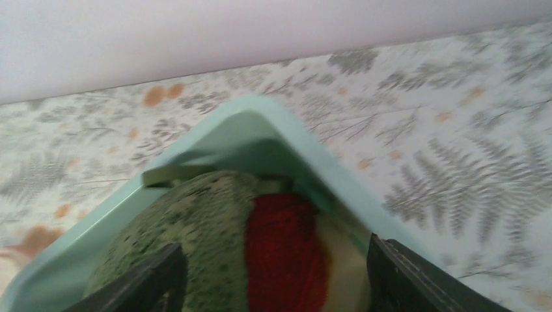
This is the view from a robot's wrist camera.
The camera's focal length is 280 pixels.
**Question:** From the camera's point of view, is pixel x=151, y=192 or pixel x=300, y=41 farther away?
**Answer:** pixel x=300, y=41

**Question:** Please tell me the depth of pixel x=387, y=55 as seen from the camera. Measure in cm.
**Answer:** 32.2

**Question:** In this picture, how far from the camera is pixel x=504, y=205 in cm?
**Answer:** 22.5

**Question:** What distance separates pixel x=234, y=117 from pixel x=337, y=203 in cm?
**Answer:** 7.9

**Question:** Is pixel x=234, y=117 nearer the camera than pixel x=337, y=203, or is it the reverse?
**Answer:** pixel x=337, y=203

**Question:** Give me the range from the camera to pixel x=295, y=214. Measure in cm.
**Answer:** 16.0

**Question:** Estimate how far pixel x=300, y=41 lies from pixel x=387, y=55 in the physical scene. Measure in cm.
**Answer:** 10.8

